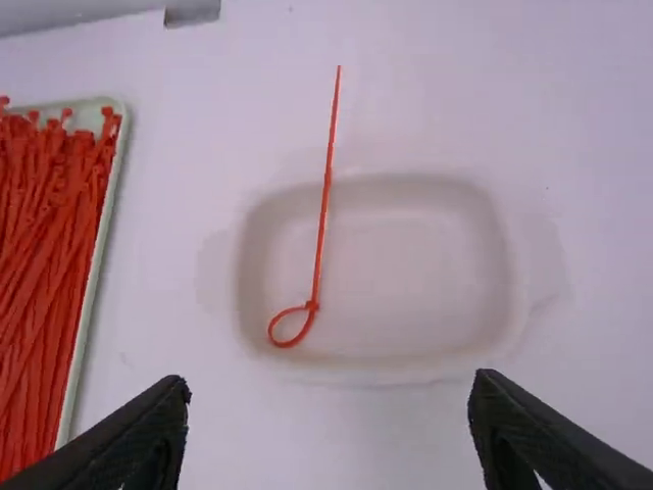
Question: how far away is the white dish at 500,256 from the camera in this shot
(in inches) Number only.
Answer: 10.4

Question: Please give distance of the spot at 562,321 from the spot at 193,402. (in inches) Number only.
Answer: 10.5

Question: How much distance separates the camera from the spot at 444,337 (inches)? Number only.
Answer: 10.8

